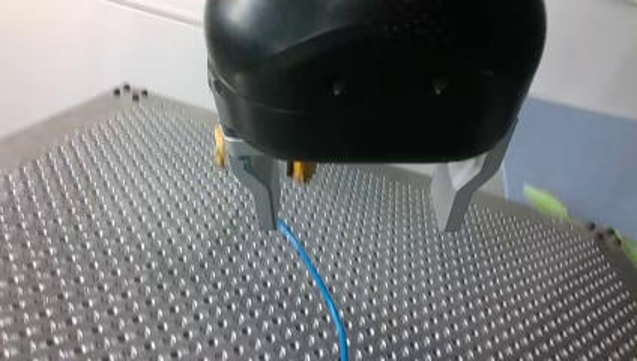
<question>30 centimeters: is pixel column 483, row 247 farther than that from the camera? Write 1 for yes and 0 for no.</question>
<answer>1</answer>
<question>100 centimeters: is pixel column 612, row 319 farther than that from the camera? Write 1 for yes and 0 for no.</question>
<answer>0</answer>
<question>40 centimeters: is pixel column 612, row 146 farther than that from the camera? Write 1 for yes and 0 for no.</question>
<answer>1</answer>
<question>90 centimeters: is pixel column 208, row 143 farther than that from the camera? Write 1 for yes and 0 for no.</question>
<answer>0</answer>
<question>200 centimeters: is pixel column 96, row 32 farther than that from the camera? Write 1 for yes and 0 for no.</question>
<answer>0</answer>
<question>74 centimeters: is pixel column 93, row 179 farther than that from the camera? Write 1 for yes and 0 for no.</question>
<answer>0</answer>
